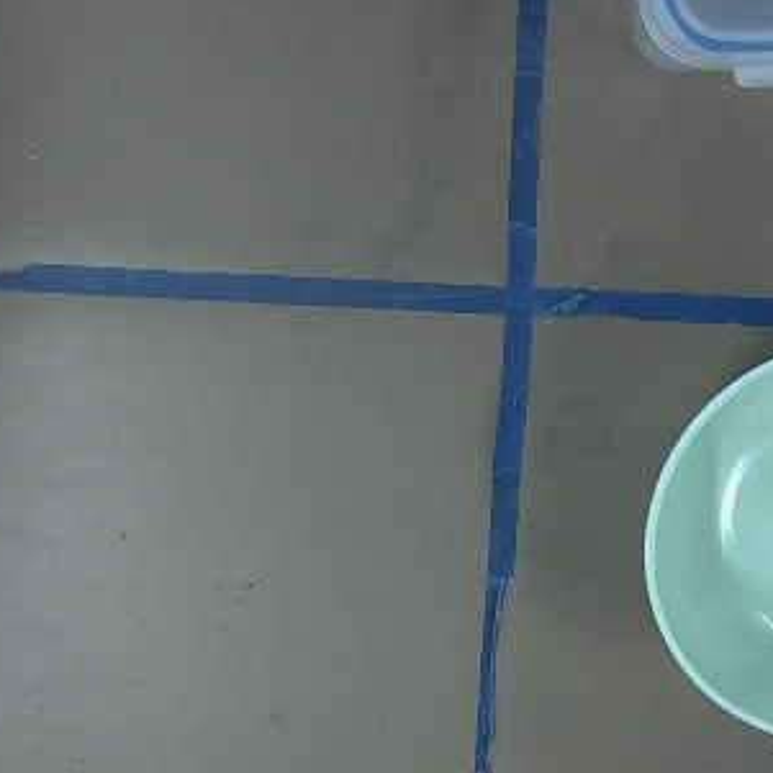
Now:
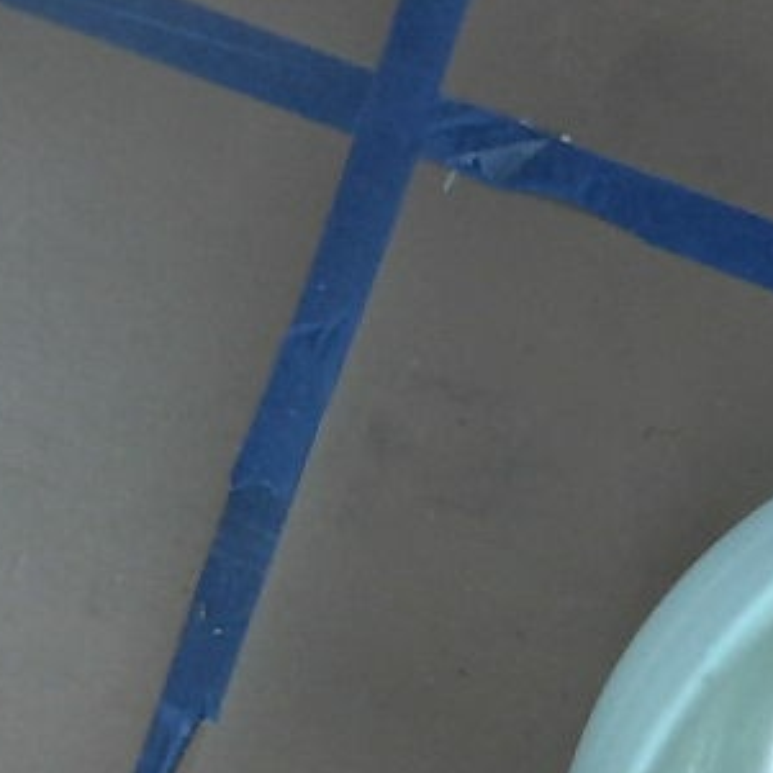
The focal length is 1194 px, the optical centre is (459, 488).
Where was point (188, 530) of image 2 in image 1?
[480, 498]
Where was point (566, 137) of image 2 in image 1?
[593, 287]
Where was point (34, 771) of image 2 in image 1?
[443, 622]
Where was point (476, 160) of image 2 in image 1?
[558, 309]
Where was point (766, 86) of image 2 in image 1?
[671, 239]
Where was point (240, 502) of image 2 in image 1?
[498, 480]
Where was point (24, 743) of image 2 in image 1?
[435, 611]
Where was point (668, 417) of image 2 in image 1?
[672, 389]
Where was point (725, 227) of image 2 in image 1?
[671, 303]
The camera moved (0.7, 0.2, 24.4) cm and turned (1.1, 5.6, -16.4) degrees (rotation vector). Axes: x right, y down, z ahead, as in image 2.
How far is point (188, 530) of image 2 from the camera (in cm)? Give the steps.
Match in image 1: (480, 498)
Lens distortion: small
Without the rotation = (480, 498) rotated by (-1.1, -5.6, 16.4) degrees = (358, 510)
Shift in x = 358 - 188 = 170 px
Pixels from centre = 358 - 459 = -101 px
Depth = (focal length * move right - pixels from centre * move ahead) / shift = (1194 * 0.7 - (-101) * 24.4) / 170 = (835.8 - (-2464.4)) / 170 = 3300.2 / 170 = 19.4 cm
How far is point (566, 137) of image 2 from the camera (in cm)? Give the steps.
Match in image 1: (593, 287)
Lens distortion: small
Without the rotation = (593, 287) rotated by (-1.1, -5.6, 16.4) degrees = (524, 341)
Shift in y = 341 - 137 = 204 px
Pixels from centre = 341 - 488 = -147 px
Depth = (focal length * move down - pixels from centre * move ahead) / shift = (1194 * 0.2 - (-147) * 24.4) / 204 = (238.8 - (-3586.8)) / 204 = 3825.6 / 204 = 18.8 cm
